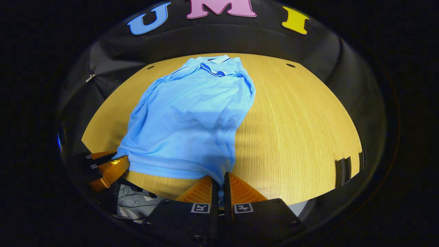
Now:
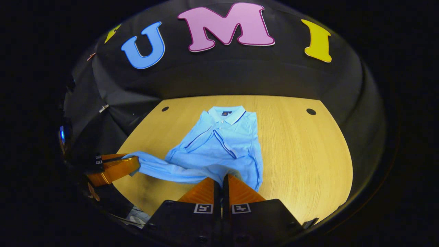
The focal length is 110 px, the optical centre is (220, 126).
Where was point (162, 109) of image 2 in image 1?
[149, 69]
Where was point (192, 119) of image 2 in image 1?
[179, 67]
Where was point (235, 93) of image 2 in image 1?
[220, 52]
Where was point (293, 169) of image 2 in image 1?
[284, 91]
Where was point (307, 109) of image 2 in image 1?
[287, 64]
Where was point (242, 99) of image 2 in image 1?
[227, 55]
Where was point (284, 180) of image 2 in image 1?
[280, 97]
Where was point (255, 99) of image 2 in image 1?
[239, 55]
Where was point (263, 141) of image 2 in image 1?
[250, 73]
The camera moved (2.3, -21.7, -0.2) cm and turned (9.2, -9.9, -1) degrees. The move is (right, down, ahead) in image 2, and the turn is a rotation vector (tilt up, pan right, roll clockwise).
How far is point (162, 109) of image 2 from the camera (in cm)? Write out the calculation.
Match in image 1: (149, 69)
Lens distortion: too large to triangulate
Depth ~ 67.0 cm
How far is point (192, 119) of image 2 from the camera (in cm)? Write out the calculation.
Match in image 1: (179, 67)
Lens distortion: too large to triangulate
Depth ~ 52.7 cm
